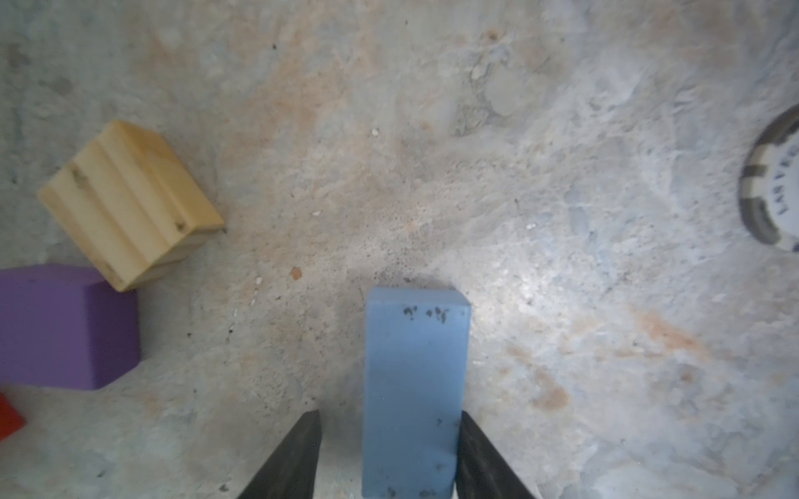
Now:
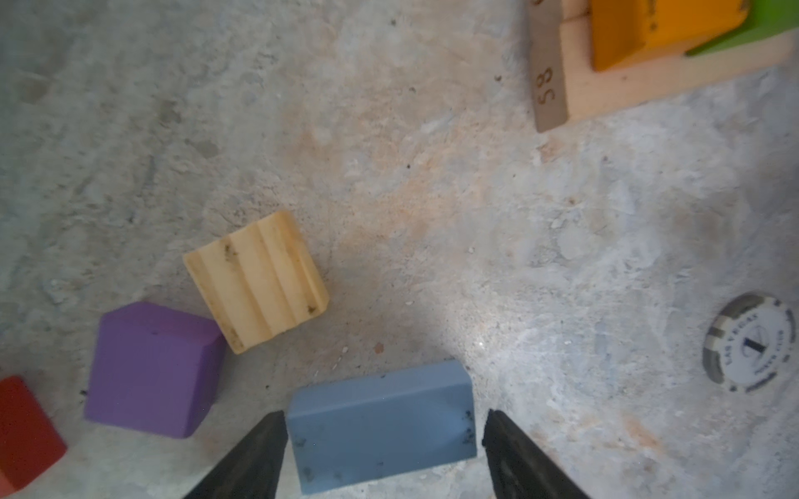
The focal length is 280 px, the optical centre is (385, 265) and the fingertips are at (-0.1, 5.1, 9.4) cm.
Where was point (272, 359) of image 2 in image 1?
[186, 304]
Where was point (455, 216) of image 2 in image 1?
[345, 94]
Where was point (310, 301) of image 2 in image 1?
[176, 216]
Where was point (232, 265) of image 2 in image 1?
[85, 192]
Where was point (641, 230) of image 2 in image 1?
[603, 52]
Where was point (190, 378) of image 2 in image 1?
[79, 324]
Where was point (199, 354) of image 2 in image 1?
[82, 296]
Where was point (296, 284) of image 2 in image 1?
[155, 199]
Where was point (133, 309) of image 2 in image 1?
[29, 267]
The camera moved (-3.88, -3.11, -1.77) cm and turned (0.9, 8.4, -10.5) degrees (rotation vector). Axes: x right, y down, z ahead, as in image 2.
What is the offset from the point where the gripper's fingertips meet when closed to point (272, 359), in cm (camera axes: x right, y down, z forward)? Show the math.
Match in image 1: (186, 304)
Lens distortion: small
Without the rotation = (186, 304) rotated by (-0.9, -8.4, 10.5) degrees = (111, 268)
Parallax in x = 111 - 272 = -161 px
Pixels from centre = 111 - 385 = -274 px
Depth = (focal length * move right - pixels from centre * move ahead) / parallax = (280 * (-3.88) - (-274) * (-1.77)) / (-161) = (-1086.4 - 484.98) / (-161) = -1571.38 / (-161) = 9.8 cm
Right of the camera ≈ -3.9 cm
Down from the camera ≈ 3.1 cm
Offset = (right, down, depth) - fingertips = (-3.9, 3.1, 9.8) - (-0.1, 5.1, 9.4) = (-3.8, -2.0, 0.4) cm
Between the fingers? maybe
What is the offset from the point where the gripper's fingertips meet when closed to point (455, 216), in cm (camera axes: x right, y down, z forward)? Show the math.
Match in image 1: (345, 94)
Lens distortion: small
Without the rotation = (345, 94) rotated by (-0.9, -8.4, 10.5) degrees = (335, 88)
Parallax in y = 88 - 216 = -128 px
Pixels from centre = 88 - 265 = -177 px
Depth = (focal length * move down - pixels from centre * move ahead) / parallax = (280 * (-3.11) - (-177) * (-1.77)) / (-128) = (-870.8 - 313.29) / (-128) = -1184.09 / (-128) = 9.3 cm
Right of the camera = (x - centre x) * depth / focal length = (455 - 385) * 9.3 / 280 = 2.3 cm
Down from the camera = (y - centre y) * depth / focal length = (216 - 265) * 9.3 / 280 = -1.6 cm
Offset = (right, down, depth) - fingertips = (2.3, -1.6, 9.3) - (-0.1, 5.1, 9.4) = (2.4, -6.7, -0.1) cm
Between the fingers? no
